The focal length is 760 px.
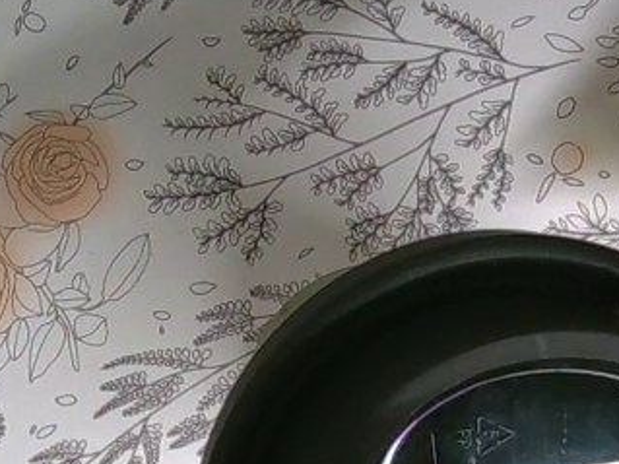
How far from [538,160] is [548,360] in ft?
0.45

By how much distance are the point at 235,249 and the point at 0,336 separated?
0.07m

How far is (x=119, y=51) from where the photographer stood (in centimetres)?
19.9

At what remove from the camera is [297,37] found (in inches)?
8.04

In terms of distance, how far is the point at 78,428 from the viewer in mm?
201

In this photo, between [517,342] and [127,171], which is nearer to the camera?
[517,342]

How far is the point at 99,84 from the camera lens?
0.20 metres

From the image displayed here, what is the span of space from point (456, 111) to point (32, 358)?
0.13 metres

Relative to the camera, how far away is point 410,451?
0.284 ft

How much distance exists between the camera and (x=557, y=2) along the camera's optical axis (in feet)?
0.70

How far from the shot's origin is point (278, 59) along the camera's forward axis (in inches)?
8.03

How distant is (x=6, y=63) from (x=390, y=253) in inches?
5.46

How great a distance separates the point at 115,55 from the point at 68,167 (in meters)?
0.03

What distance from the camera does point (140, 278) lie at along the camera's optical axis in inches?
7.94

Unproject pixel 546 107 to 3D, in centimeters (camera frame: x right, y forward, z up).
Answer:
(6.5, 21.3, 3.4)

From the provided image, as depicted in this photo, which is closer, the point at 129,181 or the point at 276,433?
the point at 276,433

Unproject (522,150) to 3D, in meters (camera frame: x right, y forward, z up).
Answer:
(0.059, 0.213, 0.022)

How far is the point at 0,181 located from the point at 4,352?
0.04 metres

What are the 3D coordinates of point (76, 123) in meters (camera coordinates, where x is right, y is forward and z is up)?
(-0.061, 0.198, 0.028)

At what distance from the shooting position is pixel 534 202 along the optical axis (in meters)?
0.21

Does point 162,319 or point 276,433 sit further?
point 162,319
